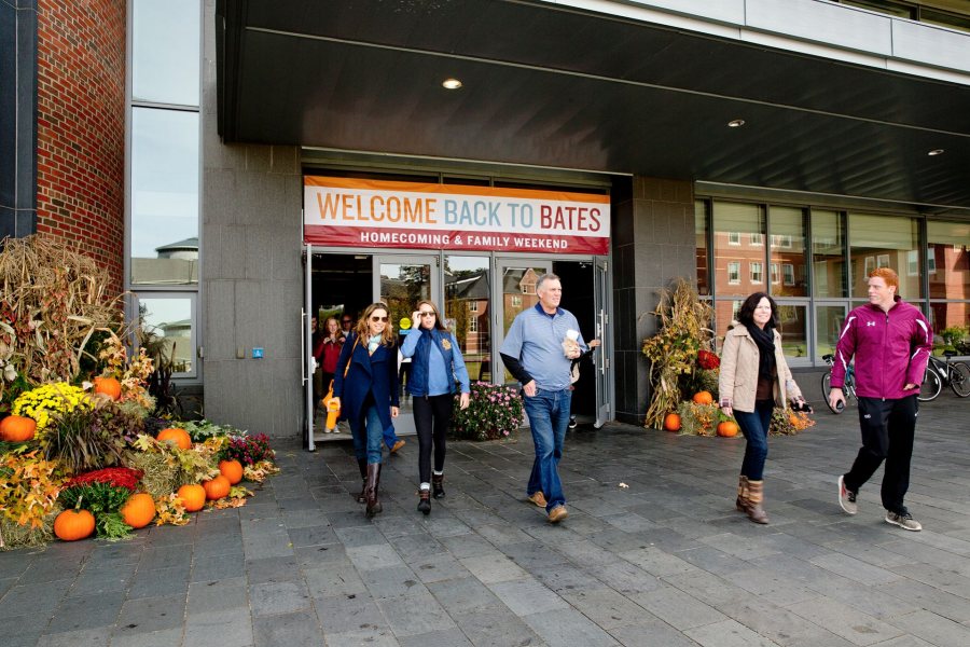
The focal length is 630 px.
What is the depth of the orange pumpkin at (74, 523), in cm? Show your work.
Endpoints: (53, 525), (95, 525)
True size ≈ 30.7 cm
Size in the image = 95 - 53 = 42 px
Distance from the camera = focal length · true size / size in the image = 630 · 30.7 / 42 = 460.5 cm
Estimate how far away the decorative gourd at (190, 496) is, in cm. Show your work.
Endpoints: (177, 496), (206, 496)
True size ≈ 24.1 cm
Size in the image = 206 - 177 = 29 px
Distance from the camera = focal length · true size / size in the image = 630 · 24.1 / 29 = 523.6 cm
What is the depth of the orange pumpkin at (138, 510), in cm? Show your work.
Endpoints: (138, 492), (138, 529)
True size ≈ 28.2 cm
Size in the image = 529 - 492 = 37 px
Distance from the camera = focal length · true size / size in the image = 630 · 28.2 / 37 = 480.2 cm
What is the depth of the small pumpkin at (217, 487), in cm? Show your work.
Endpoints: (202, 486), (231, 486)
True size ≈ 25.2 cm
Size in the image = 231 - 202 = 29 px
Distance from the camera = focal length · true size / size in the image = 630 · 25.2 / 29 = 547.4 cm
